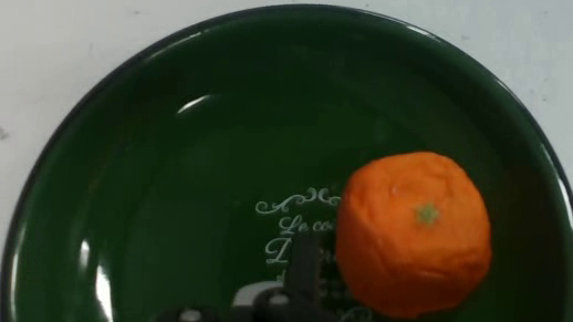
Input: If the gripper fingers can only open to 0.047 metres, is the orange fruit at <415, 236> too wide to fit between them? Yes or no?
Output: yes
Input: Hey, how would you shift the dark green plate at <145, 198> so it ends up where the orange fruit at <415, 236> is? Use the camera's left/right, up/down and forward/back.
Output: right: 0.11 metres; down: 0.01 metres; back: 0.05 metres
